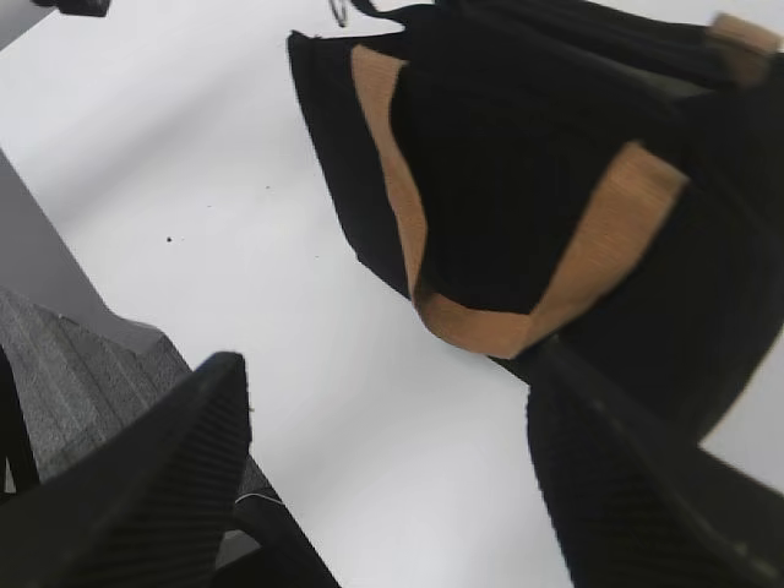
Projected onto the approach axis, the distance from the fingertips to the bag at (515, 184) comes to 17 cm.
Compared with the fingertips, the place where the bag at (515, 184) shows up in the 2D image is higher.
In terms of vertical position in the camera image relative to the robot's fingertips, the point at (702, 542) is further down.
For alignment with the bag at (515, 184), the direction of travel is right.
